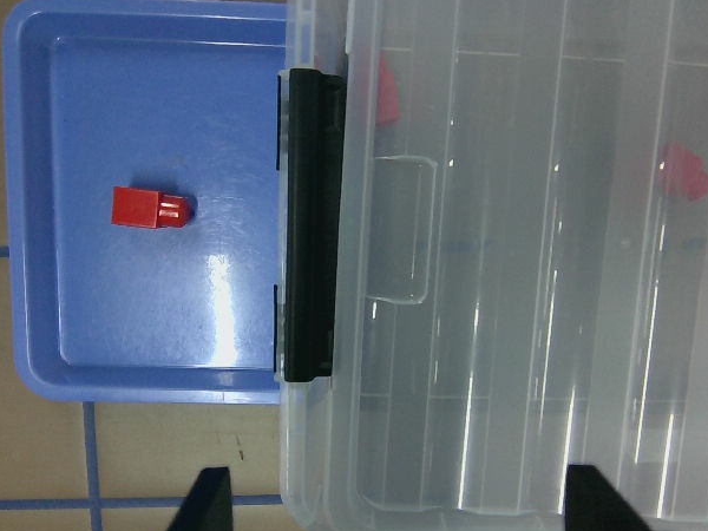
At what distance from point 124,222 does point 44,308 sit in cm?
11.0

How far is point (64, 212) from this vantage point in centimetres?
47.4

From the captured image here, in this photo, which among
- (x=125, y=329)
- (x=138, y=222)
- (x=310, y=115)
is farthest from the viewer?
(x=125, y=329)

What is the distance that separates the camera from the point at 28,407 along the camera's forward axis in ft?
1.617

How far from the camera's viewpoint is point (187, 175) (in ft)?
1.553

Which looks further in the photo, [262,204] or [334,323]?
[262,204]

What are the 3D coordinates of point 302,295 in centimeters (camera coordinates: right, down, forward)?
(-2.9, 1.7, 31.2)

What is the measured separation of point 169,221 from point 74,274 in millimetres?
103

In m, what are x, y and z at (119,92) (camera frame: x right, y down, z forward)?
(-0.197, -0.145, 0.464)

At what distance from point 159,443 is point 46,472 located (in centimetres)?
10.8

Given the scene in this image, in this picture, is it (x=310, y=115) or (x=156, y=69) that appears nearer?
(x=310, y=115)

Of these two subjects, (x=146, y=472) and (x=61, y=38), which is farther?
(x=146, y=472)

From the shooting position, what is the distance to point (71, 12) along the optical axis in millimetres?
432

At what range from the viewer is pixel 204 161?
0.472 metres

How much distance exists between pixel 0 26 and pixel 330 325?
1.274 feet

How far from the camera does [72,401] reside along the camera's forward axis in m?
0.493

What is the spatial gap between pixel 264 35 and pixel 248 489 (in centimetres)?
40.0

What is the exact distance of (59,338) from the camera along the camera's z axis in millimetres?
484

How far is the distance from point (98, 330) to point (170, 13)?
27.3 cm

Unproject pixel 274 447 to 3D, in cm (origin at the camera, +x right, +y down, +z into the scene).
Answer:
(-7.3, 16.8, 50.2)

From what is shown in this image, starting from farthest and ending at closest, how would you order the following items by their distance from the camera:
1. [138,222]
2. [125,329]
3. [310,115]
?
[125,329] > [138,222] > [310,115]

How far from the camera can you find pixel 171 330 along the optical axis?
0.487m

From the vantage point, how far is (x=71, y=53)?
1.506 ft
